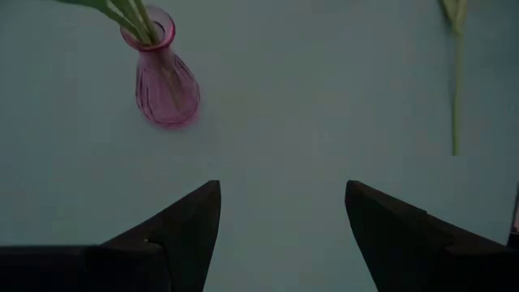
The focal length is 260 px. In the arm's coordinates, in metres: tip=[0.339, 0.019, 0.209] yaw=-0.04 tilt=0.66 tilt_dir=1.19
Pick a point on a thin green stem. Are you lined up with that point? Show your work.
Thin green stem: at (457, 91)
Spot straight below the gripper: (226, 210)
Offset right in the image ≈ 0.349 m
Offset up in the image ≈ 0.180 m
Image right, in the arm's axes = (cos(yaw), sin(yaw)) = (cos(-0.04), sin(-0.04)) = (0.999, -0.040)
Image up, in the arm's axes = (-sin(yaw), cos(yaw)) = (0.040, 0.999)
Move = offset right × image right + offset up × image up = 0.349 × (0.999, -0.040) + 0.180 × (0.040, 0.999) = (0.356, 0.166) m
Target = tip + move = (0.339, 0.019) + (0.356, 0.166) = (0.695, 0.185) m
Distance to move = √(0.356² + 0.166²) = 0.393 m
Lined up (within 0.02 m)? 0.393 ≥ 0.02, so no
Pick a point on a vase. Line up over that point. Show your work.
Vase: at (163, 81)
Spot straight below the gripper: (226, 210)
Offset right in the image ≈ -0.069 m
Offset up in the image ≈ 0.103 m
Image right, in the arm's axes = (cos(yaw), sin(yaw)) = (cos(-0.04), sin(-0.04)) = (0.999, -0.040)
Image up, in the arm's axes = (-sin(yaw), cos(yaw)) = (0.040, 0.999)
Move = offset right × image right + offset up × image up = -0.069 × (0.999, -0.040) + 0.103 × (0.040, 0.999) = (-0.065, 0.106) m
Target = tip + move = (0.339, 0.019) + (-0.065, 0.106) = (0.274, 0.125) m
Distance to move = √((-0.065)² + 0.106²) = 0.124 m
Lined up before moving (within 0.02 m)? 0.124 ≥ 0.02, so no
